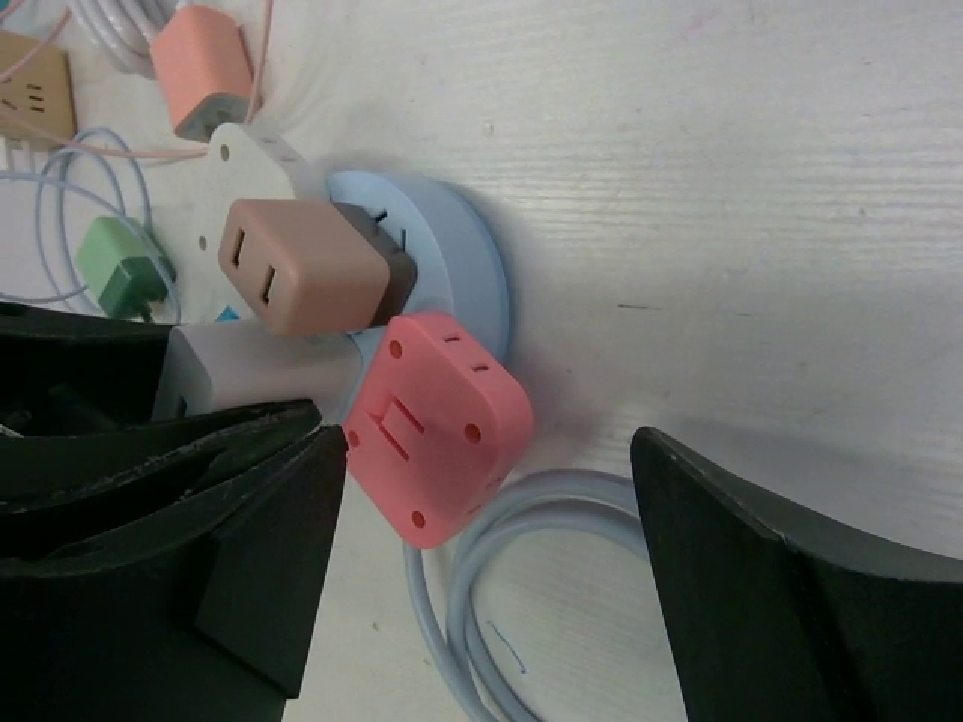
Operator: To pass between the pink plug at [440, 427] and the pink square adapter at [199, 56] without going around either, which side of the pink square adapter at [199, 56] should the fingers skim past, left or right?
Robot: right
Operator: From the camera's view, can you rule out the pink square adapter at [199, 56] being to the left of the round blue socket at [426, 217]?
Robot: no
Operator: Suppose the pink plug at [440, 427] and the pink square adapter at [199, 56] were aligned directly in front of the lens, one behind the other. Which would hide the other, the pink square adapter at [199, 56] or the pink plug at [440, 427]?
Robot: the pink plug
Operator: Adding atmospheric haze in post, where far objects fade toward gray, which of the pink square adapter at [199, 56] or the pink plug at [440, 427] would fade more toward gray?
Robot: the pink square adapter
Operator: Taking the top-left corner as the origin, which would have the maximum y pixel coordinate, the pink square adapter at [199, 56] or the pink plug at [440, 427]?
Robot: the pink plug
